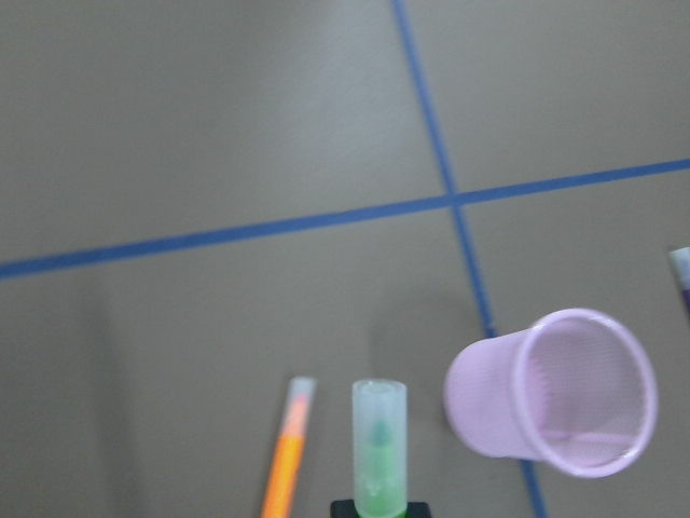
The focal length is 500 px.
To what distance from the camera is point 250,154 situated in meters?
0.388

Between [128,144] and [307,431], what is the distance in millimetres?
243

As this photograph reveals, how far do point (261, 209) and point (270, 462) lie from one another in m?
0.178

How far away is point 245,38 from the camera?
0.417 meters

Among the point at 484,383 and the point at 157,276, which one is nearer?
the point at 484,383

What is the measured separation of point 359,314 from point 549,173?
227 mm

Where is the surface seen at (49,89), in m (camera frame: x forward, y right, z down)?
(0.366, -0.217, -0.126)

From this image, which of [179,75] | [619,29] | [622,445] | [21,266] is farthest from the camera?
[619,29]

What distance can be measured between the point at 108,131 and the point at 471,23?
344mm

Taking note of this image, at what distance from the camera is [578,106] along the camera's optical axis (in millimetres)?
485

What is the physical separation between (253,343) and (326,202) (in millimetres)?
122

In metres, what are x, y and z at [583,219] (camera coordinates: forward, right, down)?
(0.447, 0.213, -0.037)

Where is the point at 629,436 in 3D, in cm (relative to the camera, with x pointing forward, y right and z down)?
(29.7, 16.9, 10.4)

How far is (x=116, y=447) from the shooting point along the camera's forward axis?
309mm

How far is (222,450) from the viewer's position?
1.057 ft

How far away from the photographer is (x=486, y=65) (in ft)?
1.548

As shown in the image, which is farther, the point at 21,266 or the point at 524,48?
the point at 524,48

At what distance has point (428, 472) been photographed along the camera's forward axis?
349mm

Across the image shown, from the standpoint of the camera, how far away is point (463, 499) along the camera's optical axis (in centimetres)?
34.9

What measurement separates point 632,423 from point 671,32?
0.469 m

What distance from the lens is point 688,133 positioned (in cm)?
51.1

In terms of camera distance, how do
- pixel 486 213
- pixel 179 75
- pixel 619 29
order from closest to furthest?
1. pixel 179 75
2. pixel 486 213
3. pixel 619 29
